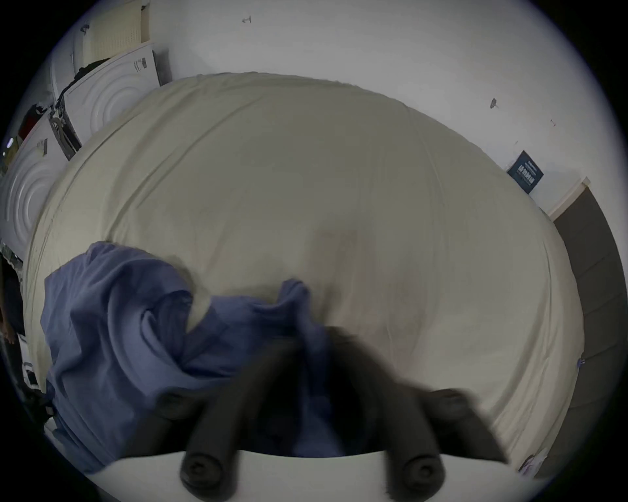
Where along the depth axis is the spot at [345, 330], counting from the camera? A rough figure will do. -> 4 inches or so.
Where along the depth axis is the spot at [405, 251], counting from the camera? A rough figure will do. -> 6 inches or so.
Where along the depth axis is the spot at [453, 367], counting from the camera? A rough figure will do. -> 4 inches or so.
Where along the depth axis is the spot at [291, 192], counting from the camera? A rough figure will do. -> 6 inches or so.
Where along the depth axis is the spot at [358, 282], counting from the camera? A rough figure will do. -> 5 inches or so.
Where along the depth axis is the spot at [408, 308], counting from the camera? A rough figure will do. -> 5 inches or so.
